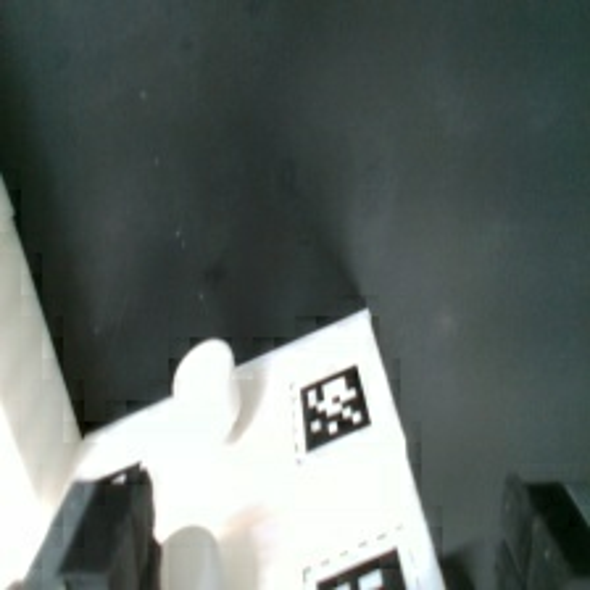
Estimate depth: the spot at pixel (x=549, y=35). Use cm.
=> about 14.1 cm
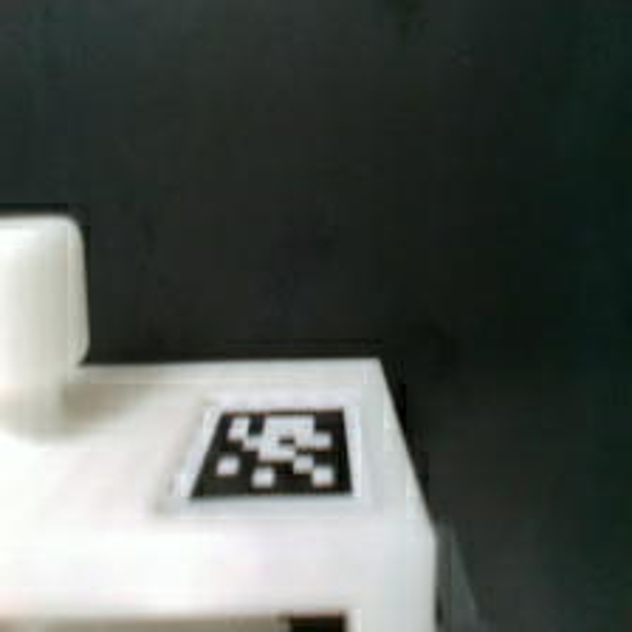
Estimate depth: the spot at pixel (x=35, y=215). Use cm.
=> about 9.0 cm
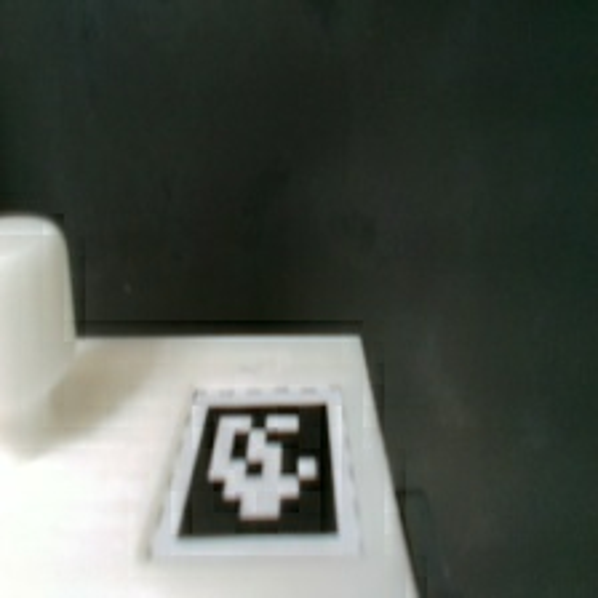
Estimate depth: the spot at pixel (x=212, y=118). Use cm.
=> about 12.1 cm
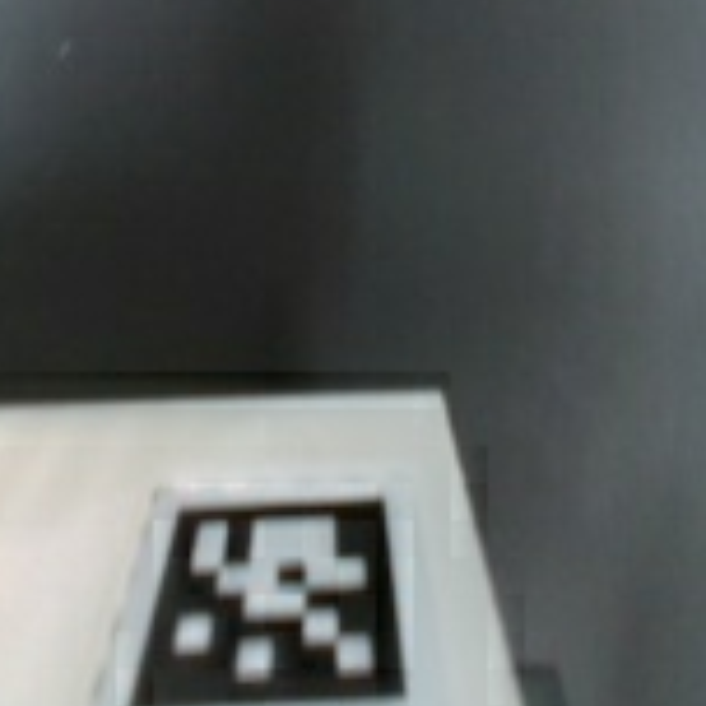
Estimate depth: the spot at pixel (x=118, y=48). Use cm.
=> about 10.4 cm
